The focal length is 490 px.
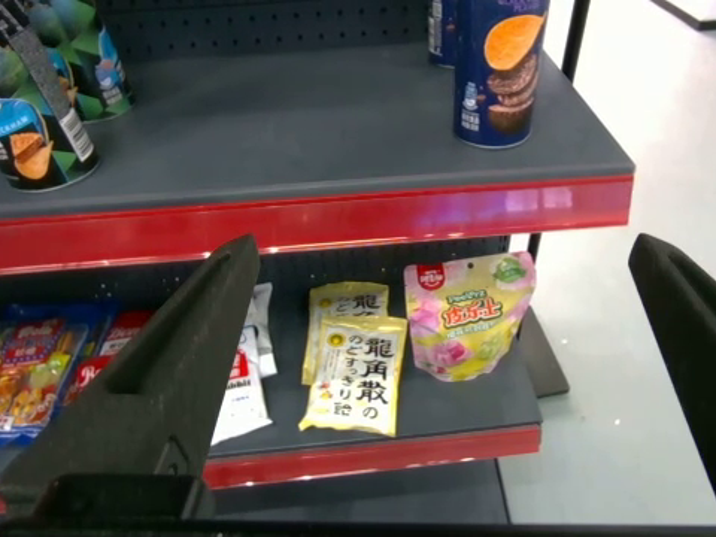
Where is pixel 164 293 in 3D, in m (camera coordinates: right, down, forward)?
(-0.324, 0.042, 0.853)

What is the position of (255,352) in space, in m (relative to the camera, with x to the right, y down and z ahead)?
(-0.150, 0.126, 0.740)

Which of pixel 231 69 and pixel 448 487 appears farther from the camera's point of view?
pixel 448 487

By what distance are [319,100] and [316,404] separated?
0.413 metres

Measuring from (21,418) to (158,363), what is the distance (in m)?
0.756

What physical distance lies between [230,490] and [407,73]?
0.884 m

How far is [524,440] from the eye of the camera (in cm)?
66.3

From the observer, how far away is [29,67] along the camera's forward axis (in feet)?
1.147

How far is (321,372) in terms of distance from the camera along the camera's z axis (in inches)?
28.56

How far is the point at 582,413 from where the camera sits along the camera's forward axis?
123.0cm

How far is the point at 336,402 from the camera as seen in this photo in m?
0.689

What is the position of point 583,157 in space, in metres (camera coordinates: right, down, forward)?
(0.179, -0.088, 0.370)

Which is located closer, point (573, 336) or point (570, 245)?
point (573, 336)

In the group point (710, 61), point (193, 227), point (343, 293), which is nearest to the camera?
point (193, 227)

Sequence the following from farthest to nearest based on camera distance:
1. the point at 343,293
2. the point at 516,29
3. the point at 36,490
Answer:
the point at 343,293
the point at 516,29
the point at 36,490

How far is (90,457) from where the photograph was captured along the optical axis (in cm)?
7.3

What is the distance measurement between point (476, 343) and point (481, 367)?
0.059 m

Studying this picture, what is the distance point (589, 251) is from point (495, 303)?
3.799 feet

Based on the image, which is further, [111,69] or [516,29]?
[111,69]

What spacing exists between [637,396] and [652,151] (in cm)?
122.2

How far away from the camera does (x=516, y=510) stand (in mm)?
1081

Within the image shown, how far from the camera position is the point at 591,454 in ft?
3.791

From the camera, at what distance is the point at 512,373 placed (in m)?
0.728
